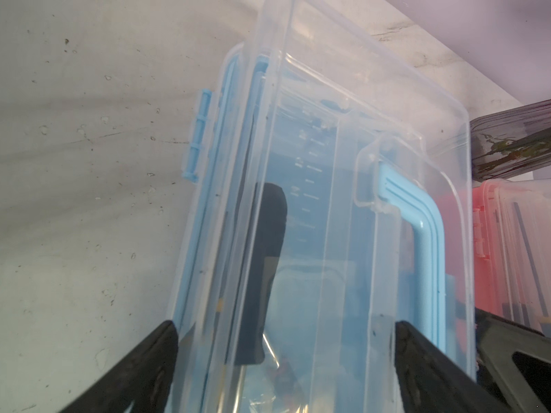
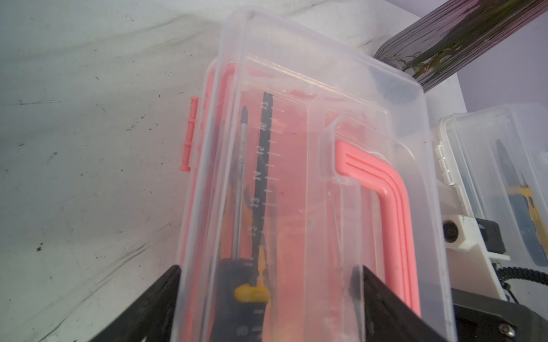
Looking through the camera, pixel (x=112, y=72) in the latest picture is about 17.1 cm away.
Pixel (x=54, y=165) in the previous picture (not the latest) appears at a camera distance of 15.6 cm.
